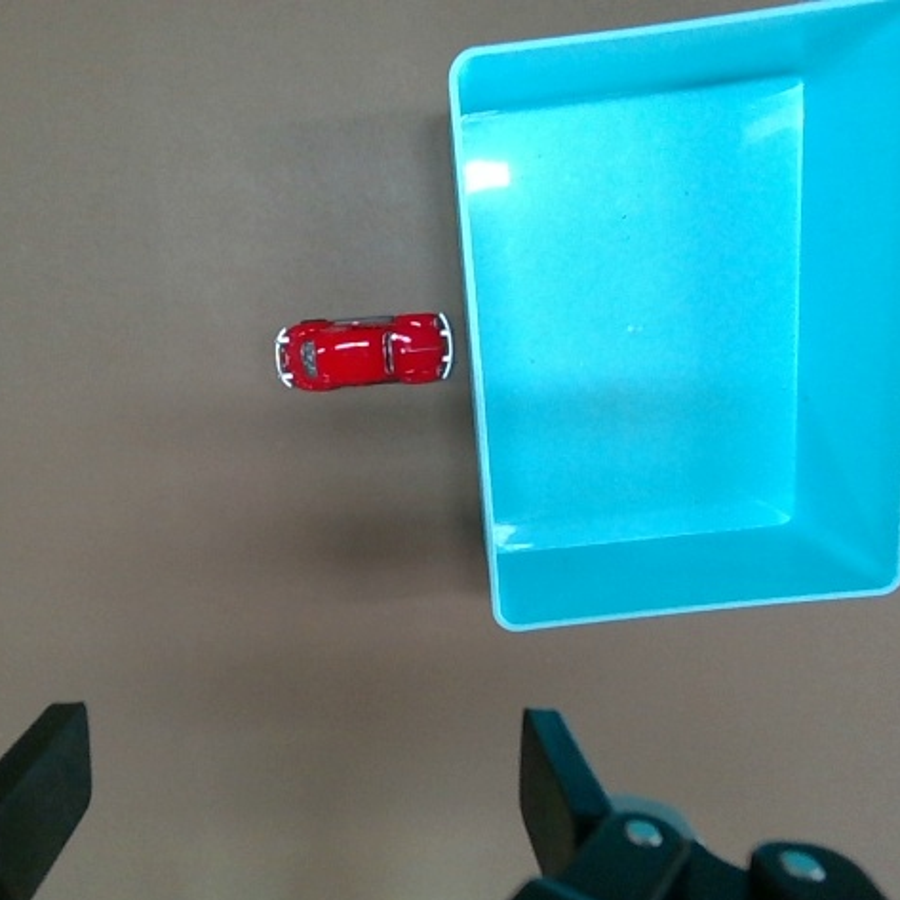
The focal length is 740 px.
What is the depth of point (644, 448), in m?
0.512
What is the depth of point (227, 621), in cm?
54.8
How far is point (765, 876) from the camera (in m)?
0.095
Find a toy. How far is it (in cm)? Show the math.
Position in the image: (362, 352)
Edges: (362, 320), (366, 385)
Apparent size = √((366 - 362)² + (385 - 320)²) = 65 px
Actual size ≈ 4.1 cm
Depth = focal length × actual size / apparent size = 740 × 4.1 / 65 = 46.7 cm
